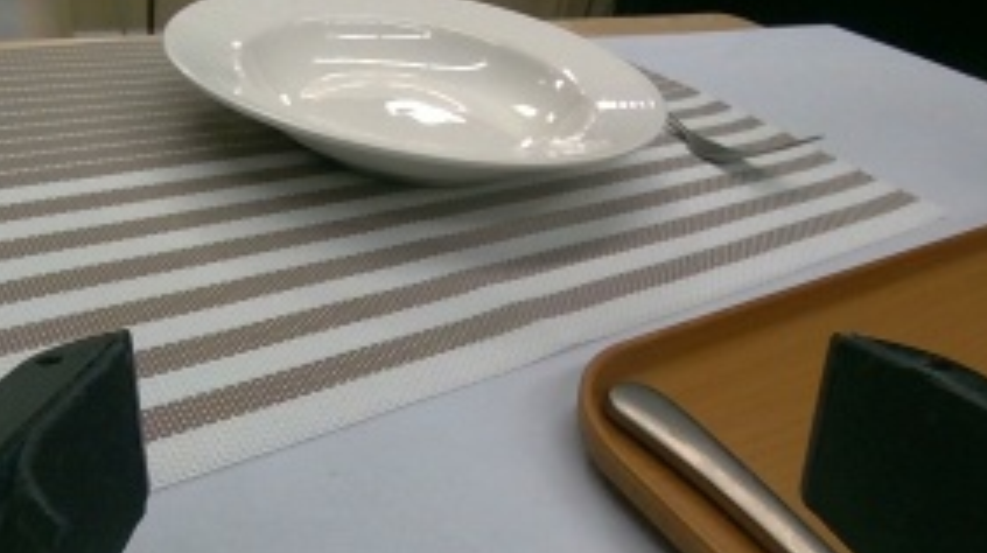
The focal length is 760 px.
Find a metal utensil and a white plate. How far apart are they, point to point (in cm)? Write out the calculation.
Metal utensil: at (649, 418), depth ≈ 20.0 cm
White plate: at (439, 89), depth ≈ 37.7 cm
Difference in the image plane ≈ 15.6 cm
Depth difference = 37.7 - 20.0 = 17.7 cm
Distance = sqrt(difference in the image plane^2 + depth difference^2) = sqrt(15.6^2 + 17.7^2) = 23.6 cm
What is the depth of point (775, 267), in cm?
29.7
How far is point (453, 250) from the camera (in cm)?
27.3
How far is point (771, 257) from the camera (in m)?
0.303
